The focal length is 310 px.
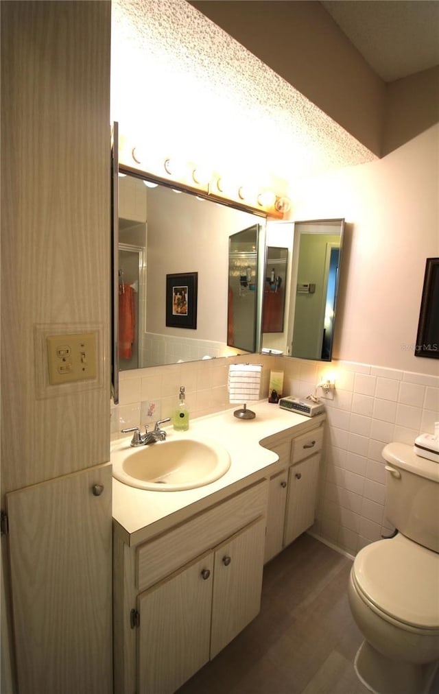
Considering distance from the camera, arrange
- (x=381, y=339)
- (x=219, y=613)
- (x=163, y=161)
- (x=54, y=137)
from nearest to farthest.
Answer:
(x=54, y=137) < (x=219, y=613) < (x=163, y=161) < (x=381, y=339)

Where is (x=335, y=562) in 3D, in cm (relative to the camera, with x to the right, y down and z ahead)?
(68, 126, 184)

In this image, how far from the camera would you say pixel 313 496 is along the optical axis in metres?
1.93

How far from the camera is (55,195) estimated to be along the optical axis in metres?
0.72

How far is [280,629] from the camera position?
4.76 feet

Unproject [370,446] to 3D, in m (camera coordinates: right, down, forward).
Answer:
(0.85, 0.55, 1.76)

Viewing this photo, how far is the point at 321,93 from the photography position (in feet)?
3.96

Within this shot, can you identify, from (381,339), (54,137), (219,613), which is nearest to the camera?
(54,137)

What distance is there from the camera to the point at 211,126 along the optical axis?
1392 mm

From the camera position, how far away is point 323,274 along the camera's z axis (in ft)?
6.04

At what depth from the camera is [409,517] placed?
4.78 ft

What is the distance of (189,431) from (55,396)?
86cm

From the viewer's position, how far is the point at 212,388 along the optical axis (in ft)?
5.84

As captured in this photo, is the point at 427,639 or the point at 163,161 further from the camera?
the point at 163,161

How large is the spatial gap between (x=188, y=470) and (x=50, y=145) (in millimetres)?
1223

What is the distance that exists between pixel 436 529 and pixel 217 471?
1.04 metres

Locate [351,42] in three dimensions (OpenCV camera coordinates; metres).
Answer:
(0.56, -1.30, 1.34)

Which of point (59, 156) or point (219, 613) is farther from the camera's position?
point (219, 613)

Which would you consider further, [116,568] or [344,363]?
[344,363]

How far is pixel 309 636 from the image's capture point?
143cm

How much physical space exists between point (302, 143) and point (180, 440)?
150cm

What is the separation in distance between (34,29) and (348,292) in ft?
5.38

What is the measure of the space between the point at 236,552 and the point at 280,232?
1698mm
